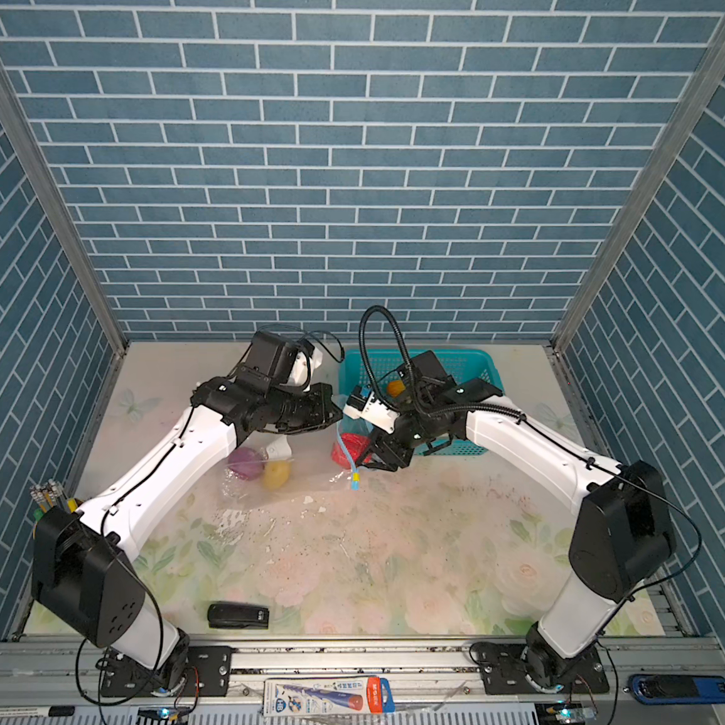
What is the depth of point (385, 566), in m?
0.864
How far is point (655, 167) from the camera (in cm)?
89.1
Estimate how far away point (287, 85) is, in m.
0.797
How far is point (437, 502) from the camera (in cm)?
95.3
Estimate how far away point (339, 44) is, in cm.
75.5
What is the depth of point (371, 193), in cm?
94.6
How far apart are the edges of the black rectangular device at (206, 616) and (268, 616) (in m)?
0.103
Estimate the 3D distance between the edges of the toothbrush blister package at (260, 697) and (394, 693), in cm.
21.2
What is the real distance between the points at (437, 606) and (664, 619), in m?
0.409
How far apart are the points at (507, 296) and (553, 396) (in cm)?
27.5
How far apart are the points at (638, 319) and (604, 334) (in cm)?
11.8
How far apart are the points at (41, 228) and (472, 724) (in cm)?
118.3
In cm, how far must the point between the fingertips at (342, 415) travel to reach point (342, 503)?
25.1
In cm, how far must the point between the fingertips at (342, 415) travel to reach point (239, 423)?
27.0
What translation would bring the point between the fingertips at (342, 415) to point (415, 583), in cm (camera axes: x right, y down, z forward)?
13.6, 31.4, 6.3
